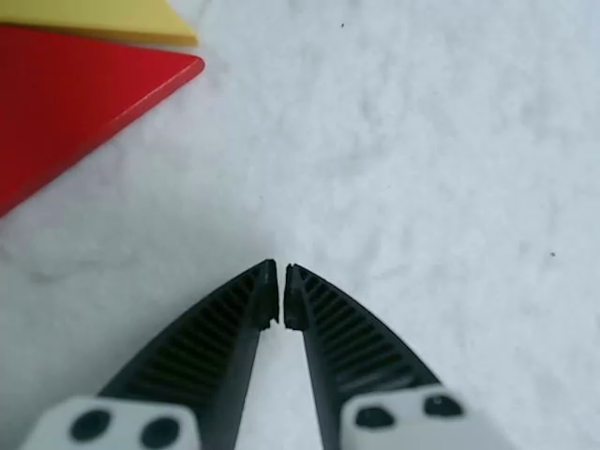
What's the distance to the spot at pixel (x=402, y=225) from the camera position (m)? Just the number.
0.165
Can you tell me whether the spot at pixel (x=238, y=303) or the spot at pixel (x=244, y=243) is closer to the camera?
spot at pixel (x=238, y=303)
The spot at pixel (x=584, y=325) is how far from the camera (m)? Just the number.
0.176
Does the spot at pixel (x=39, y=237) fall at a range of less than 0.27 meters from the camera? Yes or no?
yes
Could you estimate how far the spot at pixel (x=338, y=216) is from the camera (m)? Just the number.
0.160
